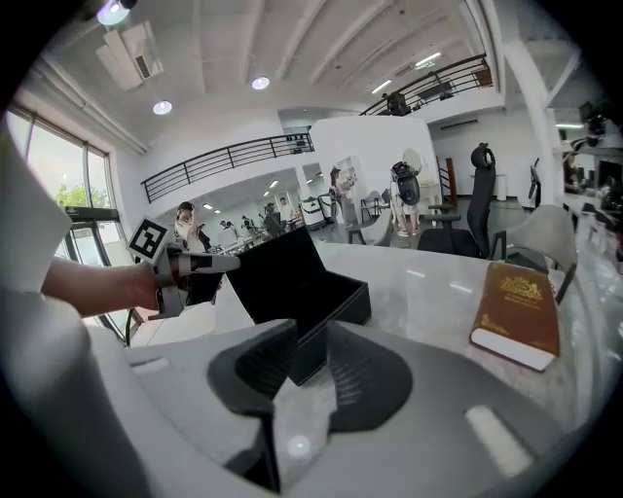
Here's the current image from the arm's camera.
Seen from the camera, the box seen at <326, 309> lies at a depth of 0.36 meters.
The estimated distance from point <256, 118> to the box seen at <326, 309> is 6.53 meters.
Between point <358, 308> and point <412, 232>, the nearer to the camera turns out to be point <358, 308>.
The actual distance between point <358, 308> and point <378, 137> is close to 4.16 meters.
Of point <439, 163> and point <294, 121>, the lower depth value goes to point <439, 163>.
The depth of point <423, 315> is 0.25 meters.
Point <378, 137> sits 2.91 meters from the camera.
